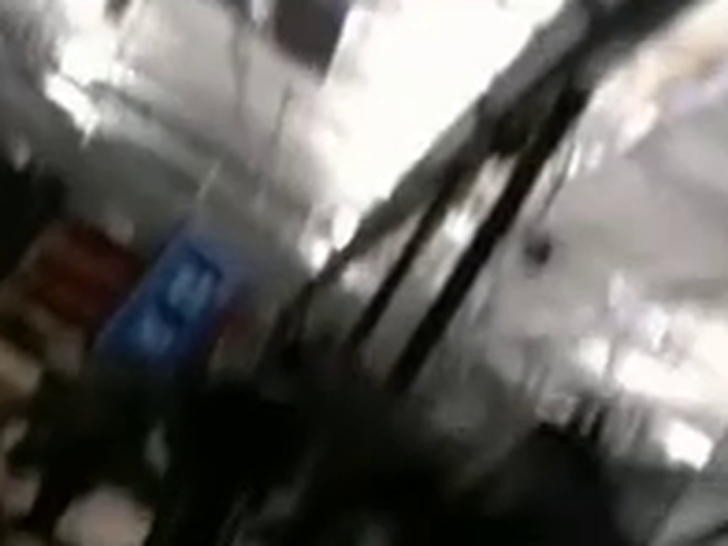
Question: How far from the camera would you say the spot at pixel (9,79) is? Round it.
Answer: Its depth is about 5.10 m.

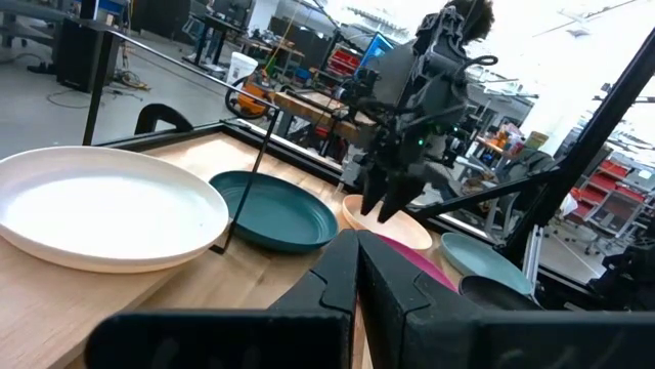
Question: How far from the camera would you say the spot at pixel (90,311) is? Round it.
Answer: Its depth is about 0.21 m.

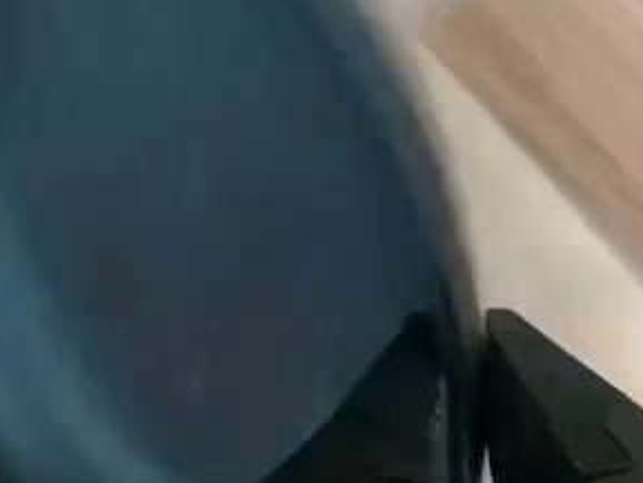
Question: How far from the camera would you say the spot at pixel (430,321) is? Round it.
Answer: Its depth is about 0.10 m.

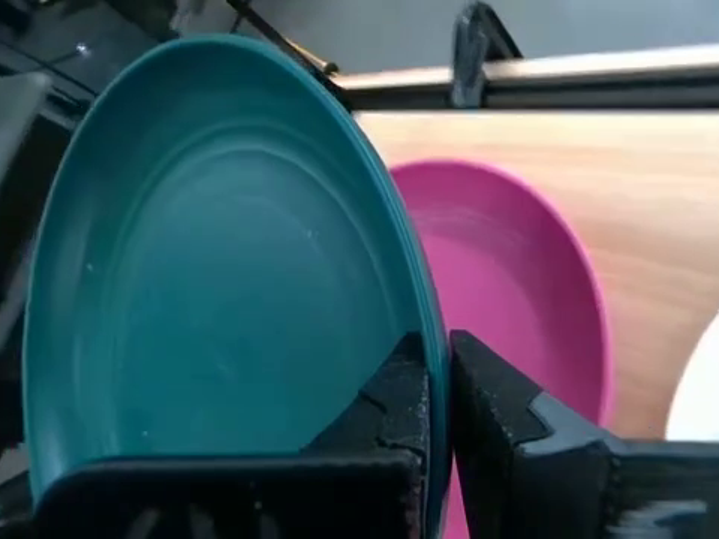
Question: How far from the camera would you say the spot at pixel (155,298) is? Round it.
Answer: Its depth is about 0.18 m.

